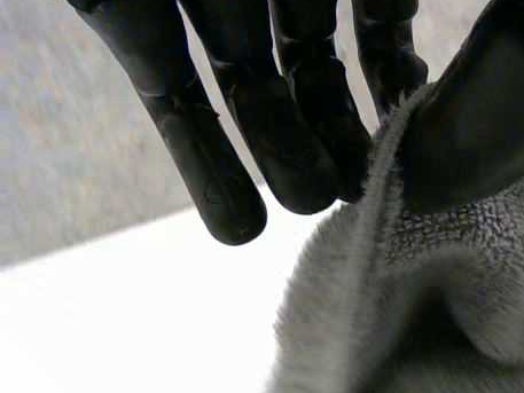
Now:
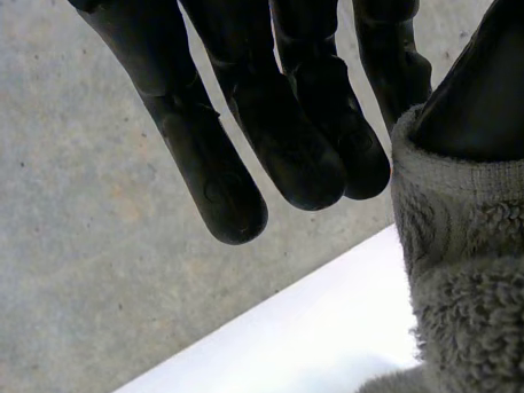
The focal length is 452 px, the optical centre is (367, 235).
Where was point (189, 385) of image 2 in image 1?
[59, 279]
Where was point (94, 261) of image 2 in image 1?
[1, 169]
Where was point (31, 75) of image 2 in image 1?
out of view
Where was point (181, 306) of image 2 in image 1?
[72, 216]
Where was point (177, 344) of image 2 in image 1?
[64, 243]
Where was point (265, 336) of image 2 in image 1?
[124, 256]
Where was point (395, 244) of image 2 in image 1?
hidden
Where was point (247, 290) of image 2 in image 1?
[128, 214]
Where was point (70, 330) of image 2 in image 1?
out of view
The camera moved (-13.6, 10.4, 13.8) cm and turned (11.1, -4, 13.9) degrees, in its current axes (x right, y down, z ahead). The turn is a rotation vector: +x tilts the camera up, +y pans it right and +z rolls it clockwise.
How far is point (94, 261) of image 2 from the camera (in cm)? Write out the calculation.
In image 1: (1, 169)
Lens distortion: small
Corrected for the turn = (1, 169) rotated by (-11.1, 4, -13.9) degrees = (53, 340)
Disparity in y = 340 - 261 = 79 px
Pixels from centre = 340 - 235 = 105 px
Depth = (focal length * move down - pixels from centre * move ahead) / disparity = (452 * 10.4 - 105 * 13.8) / 79 = (4700.8 - 1449) / 79 = 3251.8 / 79 = 41.2 cm
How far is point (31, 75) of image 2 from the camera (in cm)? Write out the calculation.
In image 1: out of view, so can't triangulate
Depth: about 39.3 cm
